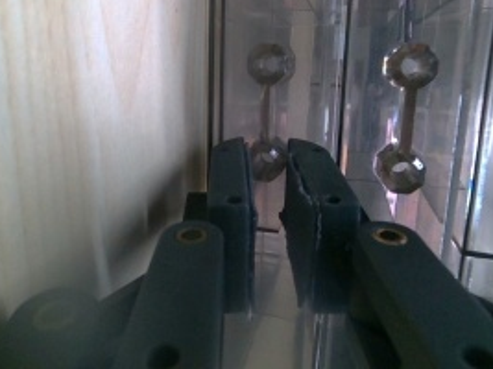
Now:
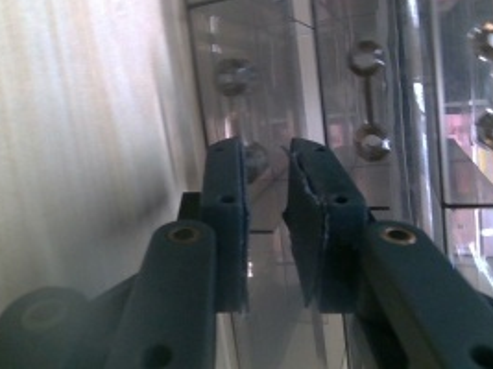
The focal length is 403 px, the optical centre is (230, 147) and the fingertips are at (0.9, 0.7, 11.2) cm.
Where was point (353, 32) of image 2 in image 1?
[404, 30]
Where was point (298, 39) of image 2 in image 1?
[339, 27]
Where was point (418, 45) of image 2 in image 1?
[476, 58]
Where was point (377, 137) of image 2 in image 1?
[411, 164]
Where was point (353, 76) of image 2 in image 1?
[394, 84]
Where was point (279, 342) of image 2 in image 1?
out of view
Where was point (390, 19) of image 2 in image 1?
[452, 22]
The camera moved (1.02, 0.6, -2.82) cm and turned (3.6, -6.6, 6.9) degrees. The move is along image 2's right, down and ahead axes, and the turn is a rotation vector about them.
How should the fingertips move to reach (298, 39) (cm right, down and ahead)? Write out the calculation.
In image 1: (339, 27)
Lens distortion: small
With the camera's turn undone = (339, 27) rotated by (-3.6, 6.6, -6.9) degrees = (374, 35)
Parallax in x = 374 - 298 = 76 px
Pixels from centre = 374 - 230 = 144 px
Depth = (focal length · move right - pixels from centre · move ahead) / parallax = (403 · 1.02 - 144 · (-2.82)) / 76 = (411.06 - (-406.08)) / 76 = 817.14 / 76 = 10.8 cm
Right of the camera = (x - centre x) · depth / focal length = (298 - 230) · 10.8 / 403 = 1.8 cm
Down from the camera = (y - centre y) · depth / focal length = (39 - 147) · 10.8 / 403 = -2.9 cm
Offset = (right, down, depth) - fingertips = (1.8, -2.9, 10.8) - (0.9, 0.7, 11.2) = (0.9, -3.6, -0.4) cm
Would closing now pinch that exact spot? no
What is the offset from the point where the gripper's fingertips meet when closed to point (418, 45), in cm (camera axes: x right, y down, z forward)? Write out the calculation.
In image 1: (476, 58)
Lens distortion: small
With the camera's turn undone = (476, 58) rotated by (-3.6, 6.6, -6.9) degrees = (528, 45)
Parallax in x = 528 - 418 = 110 px
Pixels from centre = 528 - 230 = 298 px
Depth = (focal length · move right - pixels from centre · move ahead) / parallax = (403 · 1.02 - 298 · (-2.82)) / 110 = (411.06 - (-840.36)) / 110 = 1251.42 / 110 = 11.4 cm
Right of the camera = (x - centre x) · depth / focal length = (418 - 230) · 11.4 / 403 = 5.3 cm
Down from the camera = (y - centre y) · depth / focal length = (45 - 147) · 11.4 / 403 = -2.9 cm
Offset = (right, down, depth) - fingertips = (5.3, -2.9, 11.4) - (0.9, 0.7, 11.2) = (4.4, -3.6, 0.2) cm
Would closing now pinch that exact spot? no
